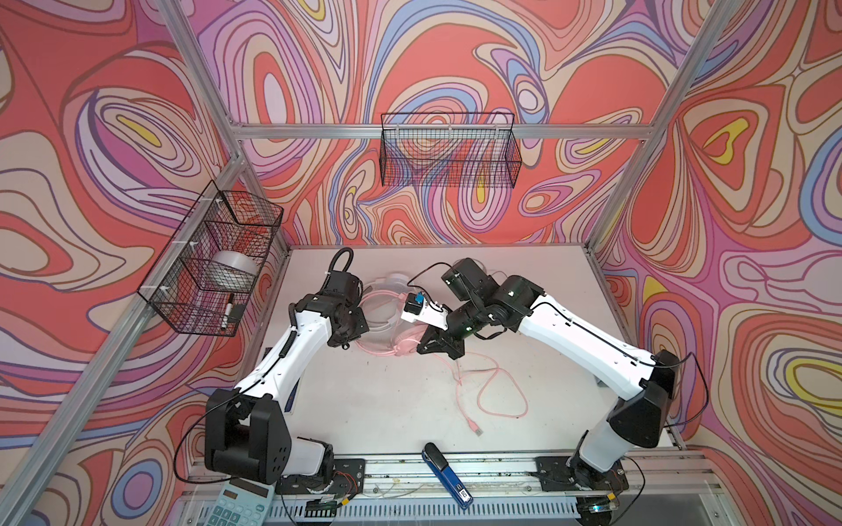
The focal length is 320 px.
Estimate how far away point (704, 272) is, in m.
0.77
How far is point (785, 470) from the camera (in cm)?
60.1
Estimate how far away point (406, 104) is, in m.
0.90
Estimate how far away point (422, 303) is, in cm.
60.2
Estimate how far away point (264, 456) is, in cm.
41.2
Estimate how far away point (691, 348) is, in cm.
81.0
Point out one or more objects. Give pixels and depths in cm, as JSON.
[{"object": "blue black stapler", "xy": [457, 488], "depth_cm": 69.4}, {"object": "white tape roll", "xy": [226, 269], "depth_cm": 70.9}]
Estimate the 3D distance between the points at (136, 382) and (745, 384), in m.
1.23
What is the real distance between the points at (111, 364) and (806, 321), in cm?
120.1
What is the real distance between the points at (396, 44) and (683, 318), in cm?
100.9
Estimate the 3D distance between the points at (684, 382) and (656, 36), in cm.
87.0
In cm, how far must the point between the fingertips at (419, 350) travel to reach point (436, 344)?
4.0
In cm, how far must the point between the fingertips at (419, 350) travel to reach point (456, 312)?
13.7
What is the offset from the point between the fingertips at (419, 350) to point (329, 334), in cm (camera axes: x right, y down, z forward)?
-16.3, -5.1, -10.3
